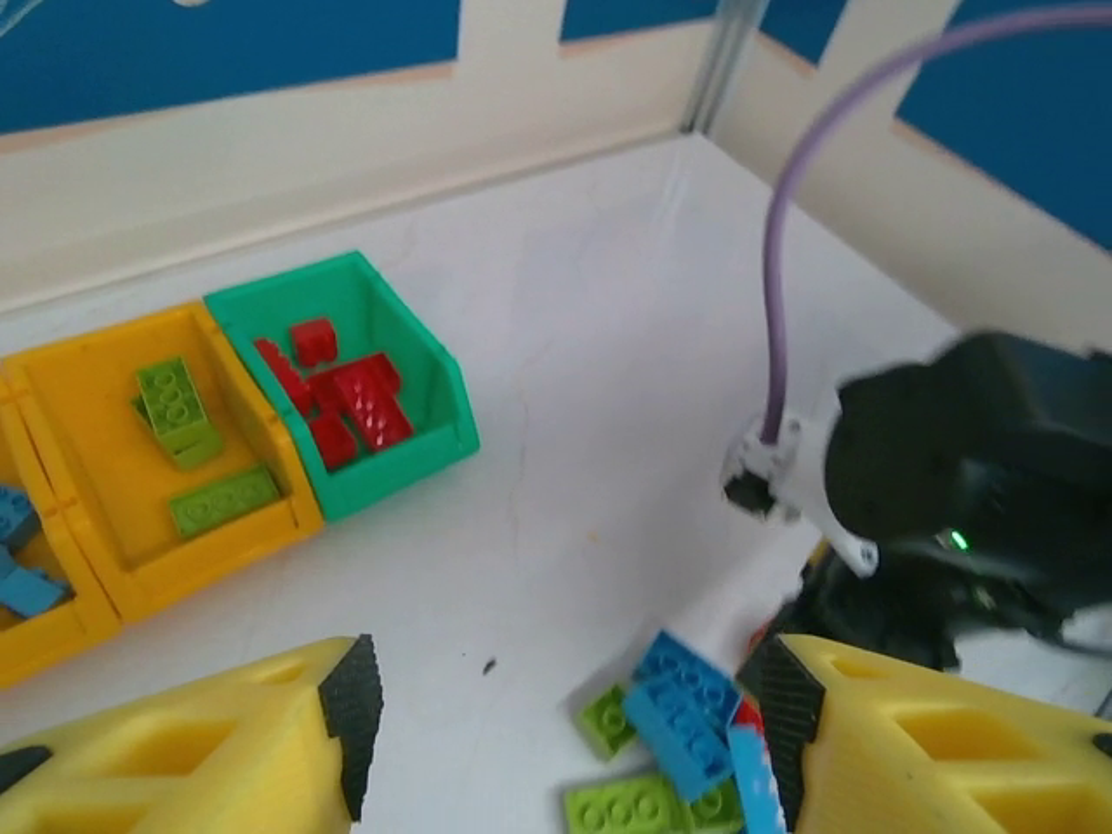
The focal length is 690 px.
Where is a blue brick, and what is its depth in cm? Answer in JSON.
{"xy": [673, 728], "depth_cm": 38.2}
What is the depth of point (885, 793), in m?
0.060
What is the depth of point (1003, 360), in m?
0.182
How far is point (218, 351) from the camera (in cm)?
44.5
